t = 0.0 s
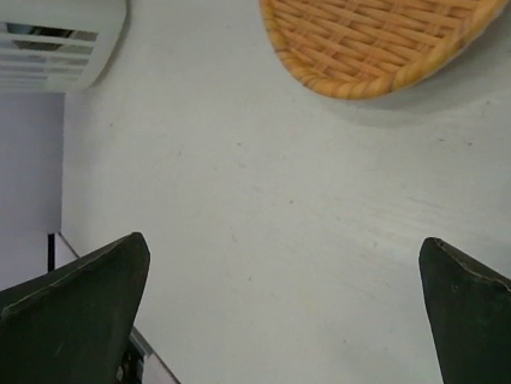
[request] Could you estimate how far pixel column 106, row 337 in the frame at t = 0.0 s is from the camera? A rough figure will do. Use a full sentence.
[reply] The image puts pixel column 106, row 337 in the frame at t = 0.0 s at a depth of 5 inches.
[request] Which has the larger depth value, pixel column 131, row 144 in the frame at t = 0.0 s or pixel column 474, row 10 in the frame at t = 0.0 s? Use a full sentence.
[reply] Between pixel column 131, row 144 in the frame at t = 0.0 s and pixel column 474, row 10 in the frame at t = 0.0 s, the object deeper in the scene is pixel column 131, row 144 in the frame at t = 0.0 s.
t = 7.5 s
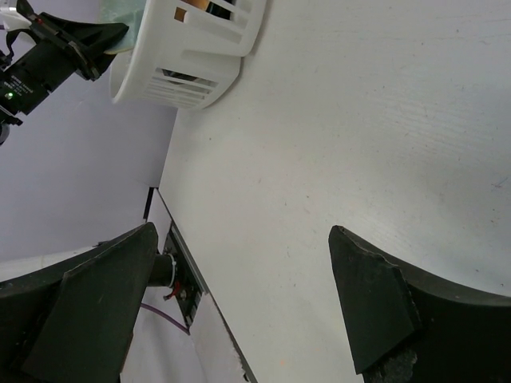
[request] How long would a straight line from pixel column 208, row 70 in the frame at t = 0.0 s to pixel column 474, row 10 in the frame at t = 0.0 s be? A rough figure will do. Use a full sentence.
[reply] The 3D distance between pixel column 208, row 70 in the frame at t = 0.0 s and pixel column 474, row 10 in the frame at t = 0.0 s comes to 10 inches.
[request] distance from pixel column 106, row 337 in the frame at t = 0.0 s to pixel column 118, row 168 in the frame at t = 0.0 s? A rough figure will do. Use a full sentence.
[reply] Measured point to point, pixel column 106, row 337 in the frame at t = 0.0 s and pixel column 118, row 168 in the frame at t = 0.0 s are 18 inches apart.
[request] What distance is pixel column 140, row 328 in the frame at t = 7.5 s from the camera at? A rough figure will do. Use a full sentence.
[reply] The range from the camera to pixel column 140, row 328 in the frame at t = 7.5 s is 34 inches.
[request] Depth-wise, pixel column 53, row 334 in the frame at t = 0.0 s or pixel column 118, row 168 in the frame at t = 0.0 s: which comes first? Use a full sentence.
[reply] Out of pixel column 53, row 334 in the frame at t = 0.0 s and pixel column 118, row 168 in the frame at t = 0.0 s, closest to the camera is pixel column 53, row 334 in the frame at t = 0.0 s.
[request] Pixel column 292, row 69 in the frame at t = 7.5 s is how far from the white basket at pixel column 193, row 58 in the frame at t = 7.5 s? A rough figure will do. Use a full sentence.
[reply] The segment joining the white basket at pixel column 193, row 58 in the frame at t = 7.5 s and pixel column 292, row 69 in the frame at t = 7.5 s has a length of 6 inches.
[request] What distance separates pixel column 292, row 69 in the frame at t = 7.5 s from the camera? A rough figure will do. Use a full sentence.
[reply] The camera depth at pixel column 292, row 69 in the frame at t = 7.5 s is 15 inches.
